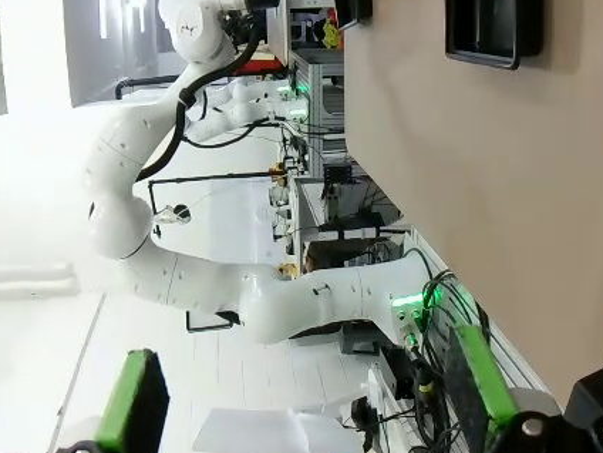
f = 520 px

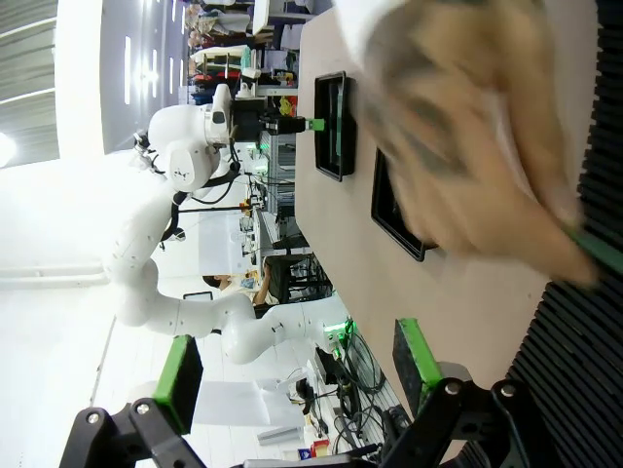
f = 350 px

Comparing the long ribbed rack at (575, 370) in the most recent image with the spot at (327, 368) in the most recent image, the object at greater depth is the spot at (327, 368) in the most recent image.
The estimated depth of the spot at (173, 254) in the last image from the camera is 112.2 in.
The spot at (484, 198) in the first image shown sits 19.0 in from the camera.
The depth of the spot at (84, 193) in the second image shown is 145.3 in.
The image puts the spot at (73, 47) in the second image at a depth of 116.9 in.
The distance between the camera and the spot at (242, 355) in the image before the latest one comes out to 147.9 in.
